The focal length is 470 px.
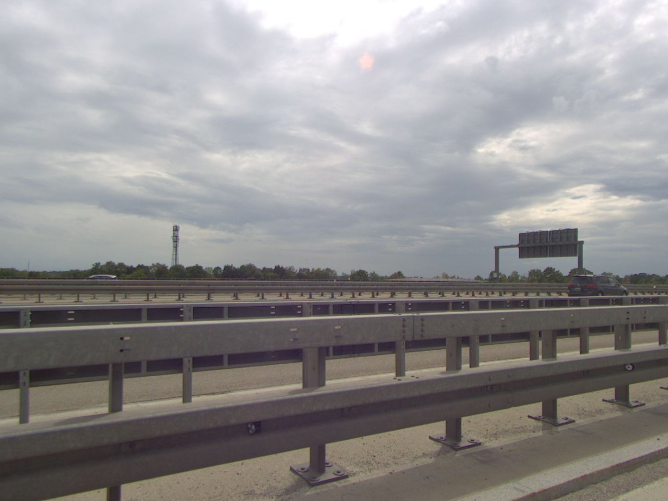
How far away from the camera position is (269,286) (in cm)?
2242

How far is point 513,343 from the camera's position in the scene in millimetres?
10134

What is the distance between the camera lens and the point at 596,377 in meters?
4.39

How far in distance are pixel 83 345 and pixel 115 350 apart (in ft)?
2.98

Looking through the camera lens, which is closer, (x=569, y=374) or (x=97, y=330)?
(x=97, y=330)

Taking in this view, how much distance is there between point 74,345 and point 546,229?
78.8 m

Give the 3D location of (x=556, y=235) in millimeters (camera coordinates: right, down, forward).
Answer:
(34539, -2211, 75354)

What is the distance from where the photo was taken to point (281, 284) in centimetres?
2274

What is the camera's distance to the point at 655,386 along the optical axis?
5.82 metres

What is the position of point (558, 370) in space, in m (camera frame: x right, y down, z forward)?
(1.99, 1.03, 4.26)

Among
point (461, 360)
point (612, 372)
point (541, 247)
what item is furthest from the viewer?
point (541, 247)

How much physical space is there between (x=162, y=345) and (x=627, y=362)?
7.26 meters

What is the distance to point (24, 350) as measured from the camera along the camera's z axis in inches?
312

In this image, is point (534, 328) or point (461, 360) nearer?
point (534, 328)

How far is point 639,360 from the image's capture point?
493cm

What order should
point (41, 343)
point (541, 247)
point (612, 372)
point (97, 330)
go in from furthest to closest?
point (541, 247)
point (41, 343)
point (612, 372)
point (97, 330)

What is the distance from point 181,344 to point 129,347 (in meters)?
0.96

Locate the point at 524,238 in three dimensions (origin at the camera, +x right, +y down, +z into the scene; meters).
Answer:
(31.20, -1.81, 79.30)

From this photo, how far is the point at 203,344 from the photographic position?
8.95 m

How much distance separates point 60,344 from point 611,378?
874 centimetres

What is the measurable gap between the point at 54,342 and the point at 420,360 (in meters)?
6.89

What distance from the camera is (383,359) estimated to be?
26.5 ft
